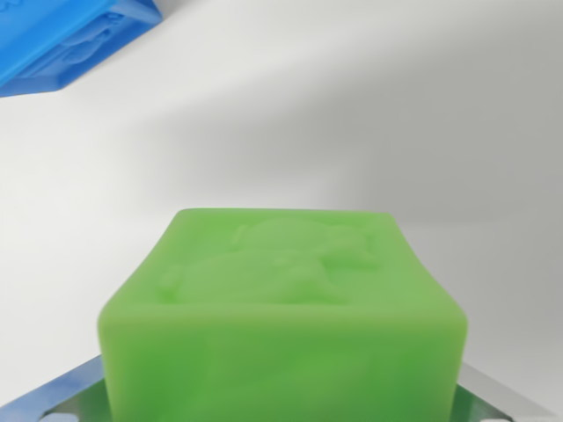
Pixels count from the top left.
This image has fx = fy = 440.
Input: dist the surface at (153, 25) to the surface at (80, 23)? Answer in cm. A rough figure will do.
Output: Just about 5 centimetres.
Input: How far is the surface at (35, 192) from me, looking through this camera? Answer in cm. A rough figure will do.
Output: 20 centimetres from the camera.
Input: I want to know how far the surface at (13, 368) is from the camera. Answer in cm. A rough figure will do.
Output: 22 centimetres from the camera.
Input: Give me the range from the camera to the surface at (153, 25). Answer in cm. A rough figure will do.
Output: Around 17 centimetres.
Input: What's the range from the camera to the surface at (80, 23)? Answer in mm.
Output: The surface at (80, 23) sits about 130 millimetres away.
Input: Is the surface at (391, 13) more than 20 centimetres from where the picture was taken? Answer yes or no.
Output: No.
